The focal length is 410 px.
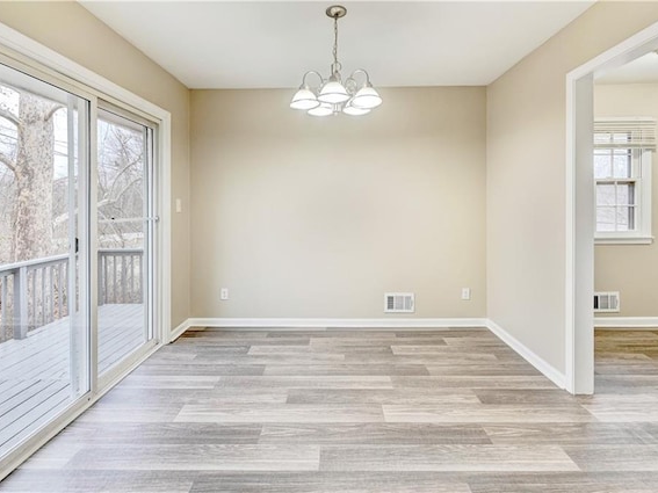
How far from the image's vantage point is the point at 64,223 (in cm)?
257

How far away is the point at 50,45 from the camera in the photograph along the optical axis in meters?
2.32

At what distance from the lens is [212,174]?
451 cm

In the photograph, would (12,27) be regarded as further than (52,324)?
No

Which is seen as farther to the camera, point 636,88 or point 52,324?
point 636,88

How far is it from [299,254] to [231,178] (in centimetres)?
113

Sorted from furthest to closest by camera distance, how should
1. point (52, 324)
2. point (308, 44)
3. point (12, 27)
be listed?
1. point (308, 44)
2. point (52, 324)
3. point (12, 27)

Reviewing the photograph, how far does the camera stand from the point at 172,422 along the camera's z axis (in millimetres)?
2492

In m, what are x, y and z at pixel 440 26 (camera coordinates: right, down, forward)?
(0.81, -1.60, 2.98)

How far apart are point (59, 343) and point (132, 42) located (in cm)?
229

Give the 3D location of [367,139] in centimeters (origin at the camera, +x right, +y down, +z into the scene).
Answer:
(42, -116, 446)

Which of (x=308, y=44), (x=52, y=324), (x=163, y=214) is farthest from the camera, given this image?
(x=163, y=214)

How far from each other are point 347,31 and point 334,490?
9.71 ft

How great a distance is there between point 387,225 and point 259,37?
7.41ft

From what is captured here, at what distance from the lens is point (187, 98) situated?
14.5 feet

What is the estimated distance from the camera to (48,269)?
2.45 m

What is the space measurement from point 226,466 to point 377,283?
2793 mm

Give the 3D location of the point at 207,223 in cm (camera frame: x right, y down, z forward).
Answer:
(-135, -26, 454)

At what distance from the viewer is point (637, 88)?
4.48 metres

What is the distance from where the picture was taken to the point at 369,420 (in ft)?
8.26

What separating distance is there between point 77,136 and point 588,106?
11.3 ft

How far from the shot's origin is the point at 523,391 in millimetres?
2926

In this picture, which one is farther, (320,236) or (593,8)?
(320,236)
